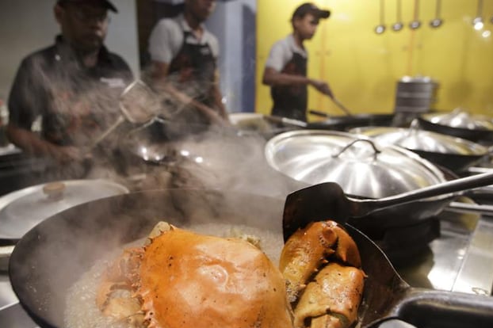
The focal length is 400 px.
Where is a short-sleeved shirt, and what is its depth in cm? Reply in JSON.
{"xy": [66, 94], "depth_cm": 153.0}
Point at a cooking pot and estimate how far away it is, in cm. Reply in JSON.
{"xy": [360, 171], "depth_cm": 79.3}
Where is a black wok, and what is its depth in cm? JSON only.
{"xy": [352, 120], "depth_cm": 163.0}
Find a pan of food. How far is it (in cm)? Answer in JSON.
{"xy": [463, 124], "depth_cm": 145.7}
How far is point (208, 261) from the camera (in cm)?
57.4
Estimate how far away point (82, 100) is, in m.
1.526
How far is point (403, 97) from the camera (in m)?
2.062
